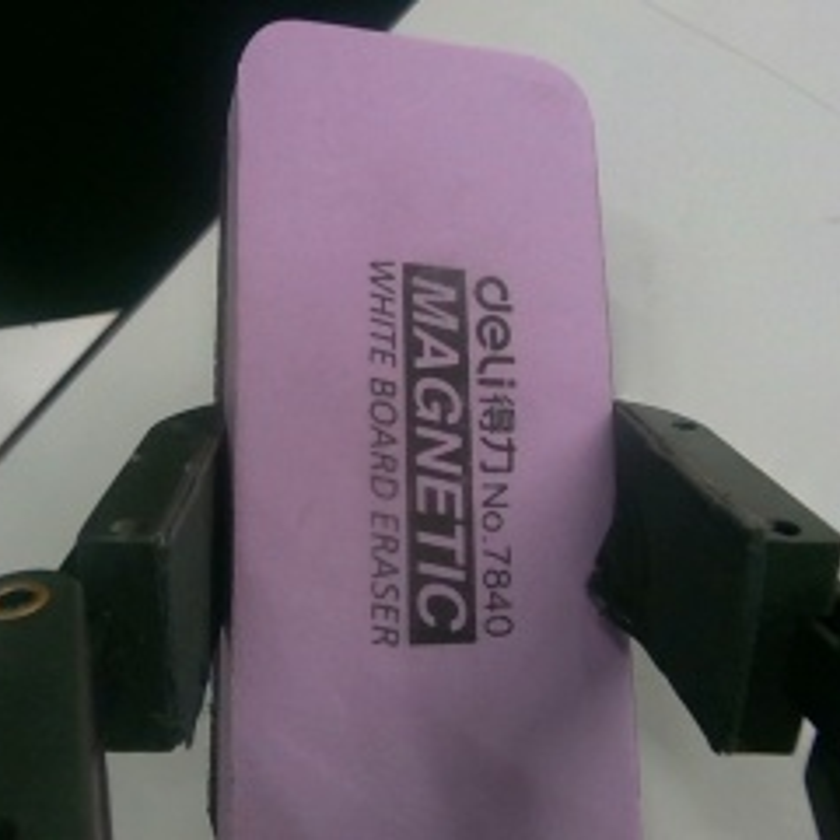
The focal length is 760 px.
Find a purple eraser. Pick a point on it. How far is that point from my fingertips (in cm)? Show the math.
Where the fingertips would meet: pixel (412, 463), depth ~ 11.2 cm
Purple eraser: pixel (428, 666), depth ~ 8.4 cm
Forward = object depth - fingertip depth = 8.4 - 11.2 = -2.8 cm
Right of the fingertips ~ 0.0 cm
Down from the fingertips ~ 2.1 cm
Straight-line distance = sqrt(forward**2 + right**2 + down**2) = sqrt((-2.8)**2 + 0.0**2 + 2.1**2) = 3.5 cm
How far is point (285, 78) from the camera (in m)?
0.093
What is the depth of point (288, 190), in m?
0.090
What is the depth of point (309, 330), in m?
0.086
